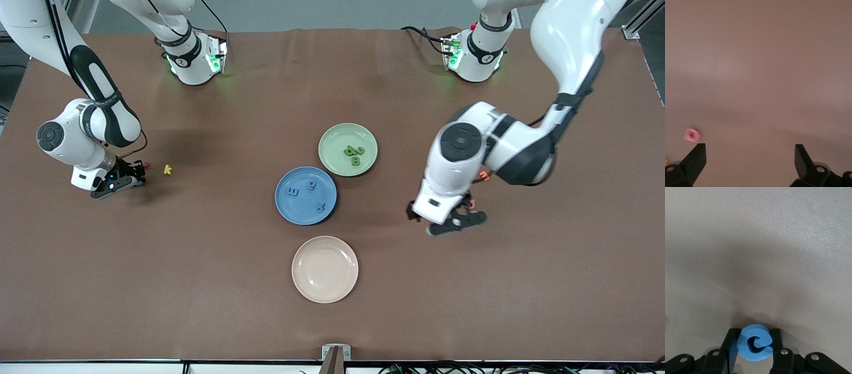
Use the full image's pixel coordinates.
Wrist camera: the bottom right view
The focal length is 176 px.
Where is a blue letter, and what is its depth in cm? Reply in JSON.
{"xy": [754, 342], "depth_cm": 14.6}
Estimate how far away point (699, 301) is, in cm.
15.1
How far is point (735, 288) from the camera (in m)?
0.147
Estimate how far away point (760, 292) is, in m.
0.147
